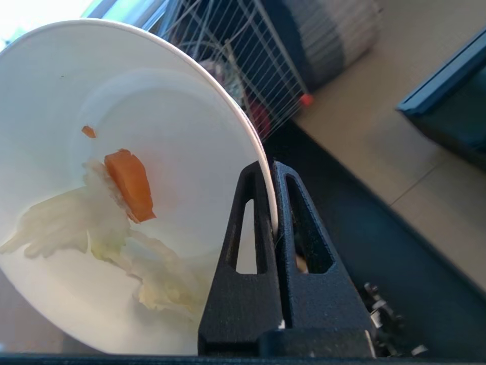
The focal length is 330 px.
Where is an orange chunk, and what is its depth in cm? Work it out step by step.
Pixel: (129, 184)
Endpoints: (116, 151), (150, 218)
Apparent size = √((150 - 116)² + (218 - 151)²) = 75 px
Physical size ≈ 3.7 cm
Depth = focal length × physical size / apparent size = 330 × 3.7 / 75 = 16.3 cm
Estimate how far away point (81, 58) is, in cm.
12.2
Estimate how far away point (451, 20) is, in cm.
98.3
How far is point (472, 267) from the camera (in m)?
0.661
